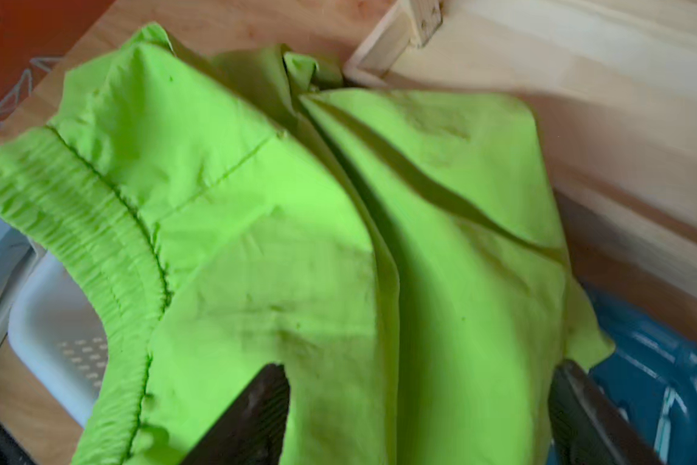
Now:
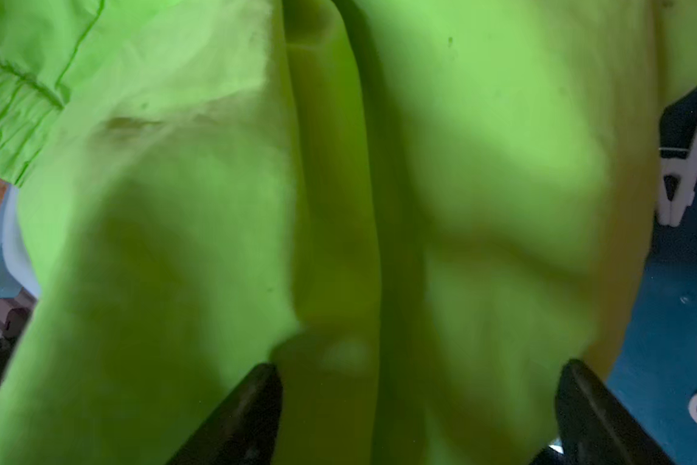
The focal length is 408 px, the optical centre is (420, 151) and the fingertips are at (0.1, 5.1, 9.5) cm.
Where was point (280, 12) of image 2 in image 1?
[376, 274]
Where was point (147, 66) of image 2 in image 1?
[270, 266]
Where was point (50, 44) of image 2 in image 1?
[160, 189]
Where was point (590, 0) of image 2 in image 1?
[538, 338]
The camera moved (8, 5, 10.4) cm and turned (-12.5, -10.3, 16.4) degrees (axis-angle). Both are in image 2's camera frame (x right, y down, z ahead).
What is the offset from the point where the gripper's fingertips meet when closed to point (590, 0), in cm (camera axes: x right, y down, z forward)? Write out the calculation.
In image 1: (538, 338)
Lens distortion: small, but non-square pixels can throw off triangulation
Estimated depth ≈ 11.5 cm
Right of the camera ≈ 4.8 cm
Down from the camera ≈ -4.0 cm
From the fingertips = (right, down, depth) − fingertips = (4.8, -4.0, 11.5) − (0.1, 5.1, 9.5) = (4.7, -9.1, 2.0) cm
Would the fingertips close on that exact spot? no
